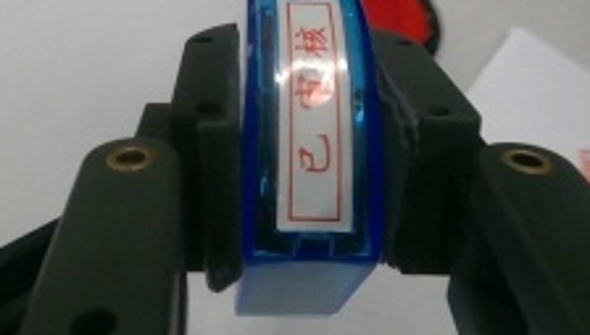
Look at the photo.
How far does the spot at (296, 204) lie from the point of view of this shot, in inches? It's roughly 3.7 inches from the lens.
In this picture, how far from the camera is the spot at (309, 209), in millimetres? The spot at (309, 209) sits about 94 millimetres away.
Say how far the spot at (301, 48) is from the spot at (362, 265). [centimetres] About 3.8 centimetres, straight-line.
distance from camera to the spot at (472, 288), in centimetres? I'd say 8.5 centimetres.
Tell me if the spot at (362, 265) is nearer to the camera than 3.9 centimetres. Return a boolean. false
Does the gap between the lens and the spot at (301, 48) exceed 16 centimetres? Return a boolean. false
